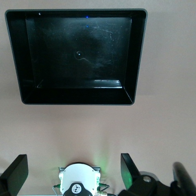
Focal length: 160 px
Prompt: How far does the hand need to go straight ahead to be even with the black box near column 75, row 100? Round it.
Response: 31cm

